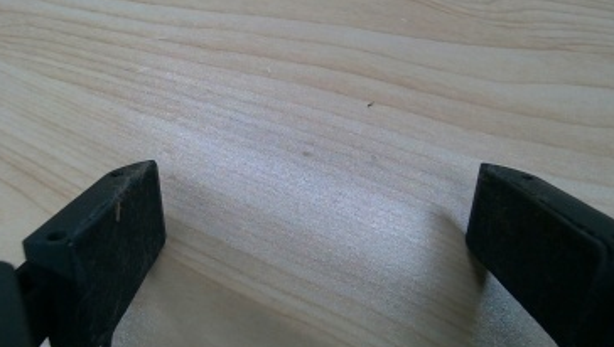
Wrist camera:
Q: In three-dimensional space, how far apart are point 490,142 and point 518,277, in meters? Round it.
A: roughly 0.05 m
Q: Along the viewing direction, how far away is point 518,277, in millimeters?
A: The camera is 77 mm from point 518,277.
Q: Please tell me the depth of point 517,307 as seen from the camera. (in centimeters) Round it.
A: Close to 10 cm.
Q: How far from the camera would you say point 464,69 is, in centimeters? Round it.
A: 13 cm from the camera.
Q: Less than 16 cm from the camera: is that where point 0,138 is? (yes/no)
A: yes
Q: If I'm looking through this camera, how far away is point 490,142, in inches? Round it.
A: About 5 in from the camera.
